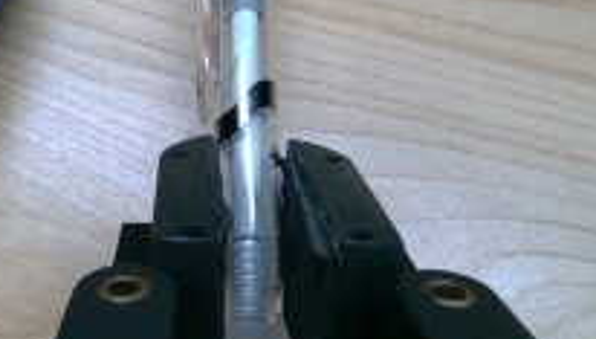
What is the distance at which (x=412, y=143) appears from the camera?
0.136 m

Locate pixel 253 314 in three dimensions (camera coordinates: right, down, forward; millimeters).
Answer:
(-7, 21, 93)

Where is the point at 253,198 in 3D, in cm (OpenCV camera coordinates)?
(-0.7, 0.5, 9.8)

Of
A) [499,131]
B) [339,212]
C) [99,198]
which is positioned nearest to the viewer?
[339,212]

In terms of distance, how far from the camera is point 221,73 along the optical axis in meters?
0.109

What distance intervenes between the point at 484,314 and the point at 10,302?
8.2cm

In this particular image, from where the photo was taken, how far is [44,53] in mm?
129

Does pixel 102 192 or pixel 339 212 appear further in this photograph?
pixel 102 192

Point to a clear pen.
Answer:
(238, 44)

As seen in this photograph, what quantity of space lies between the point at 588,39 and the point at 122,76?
10.6 centimetres

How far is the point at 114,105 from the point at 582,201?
0.321 ft

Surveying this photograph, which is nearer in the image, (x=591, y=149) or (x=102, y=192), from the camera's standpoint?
(x=102, y=192)

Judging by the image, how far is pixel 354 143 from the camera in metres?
0.134

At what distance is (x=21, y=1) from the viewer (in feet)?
0.438

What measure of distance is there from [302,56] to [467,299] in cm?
7.9

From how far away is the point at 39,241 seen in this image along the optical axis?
114mm

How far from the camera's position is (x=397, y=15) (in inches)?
5.87

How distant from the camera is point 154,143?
0.126 metres
